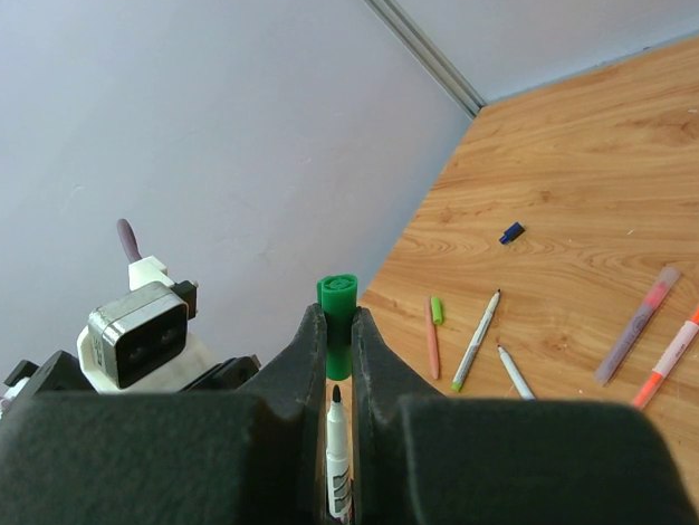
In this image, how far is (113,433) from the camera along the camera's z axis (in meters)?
0.033

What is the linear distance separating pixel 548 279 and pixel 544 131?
291 millimetres

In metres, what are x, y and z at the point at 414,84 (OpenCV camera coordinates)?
(0.131, -0.357, 0.865)

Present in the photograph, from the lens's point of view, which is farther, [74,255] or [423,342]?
[74,255]

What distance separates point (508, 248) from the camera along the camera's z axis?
56.6 centimetres

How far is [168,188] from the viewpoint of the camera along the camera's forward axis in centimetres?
69.7

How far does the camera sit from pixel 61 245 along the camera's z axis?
643mm

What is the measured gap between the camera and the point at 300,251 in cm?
79.9

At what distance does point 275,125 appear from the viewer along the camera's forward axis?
759 millimetres

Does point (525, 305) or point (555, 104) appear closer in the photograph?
point (525, 305)

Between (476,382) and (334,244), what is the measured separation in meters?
0.421

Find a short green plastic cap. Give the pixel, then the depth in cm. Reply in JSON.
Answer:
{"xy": [338, 297], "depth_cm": 13.3}

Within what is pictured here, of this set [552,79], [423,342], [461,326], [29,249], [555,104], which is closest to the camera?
[461,326]

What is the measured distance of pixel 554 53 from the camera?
70.0 centimetres

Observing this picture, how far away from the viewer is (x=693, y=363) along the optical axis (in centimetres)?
32.8

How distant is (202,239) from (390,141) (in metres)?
0.404

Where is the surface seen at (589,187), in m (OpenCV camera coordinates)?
(0.288, -0.091, 0.521)

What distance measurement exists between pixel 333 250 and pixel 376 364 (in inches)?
28.84

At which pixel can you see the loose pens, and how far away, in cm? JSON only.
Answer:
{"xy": [477, 342], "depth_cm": 50.1}
